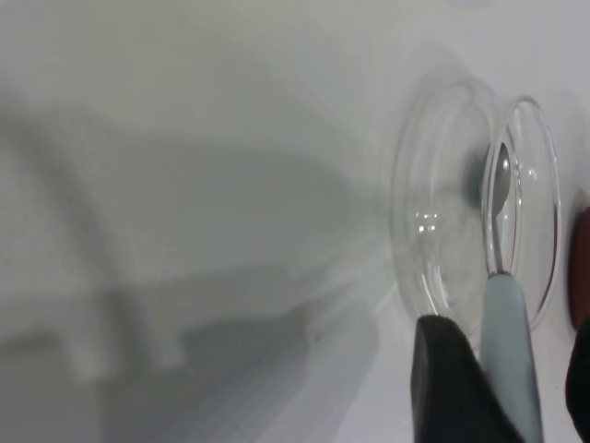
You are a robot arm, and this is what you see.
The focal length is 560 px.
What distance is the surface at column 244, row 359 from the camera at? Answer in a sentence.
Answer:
I'd estimate 4.5 inches.
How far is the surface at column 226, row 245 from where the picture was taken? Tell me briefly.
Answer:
About 4.3 inches.
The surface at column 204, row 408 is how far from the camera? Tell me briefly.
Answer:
About 4.2 inches from the camera.
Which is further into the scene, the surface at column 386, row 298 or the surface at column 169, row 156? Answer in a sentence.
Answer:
The surface at column 386, row 298 is farther.
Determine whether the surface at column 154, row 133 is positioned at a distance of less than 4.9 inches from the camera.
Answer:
yes
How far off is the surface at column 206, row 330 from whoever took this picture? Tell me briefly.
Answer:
Close to 4.2 inches.
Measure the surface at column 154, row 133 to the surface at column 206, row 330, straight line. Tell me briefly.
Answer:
approx 1.5 inches
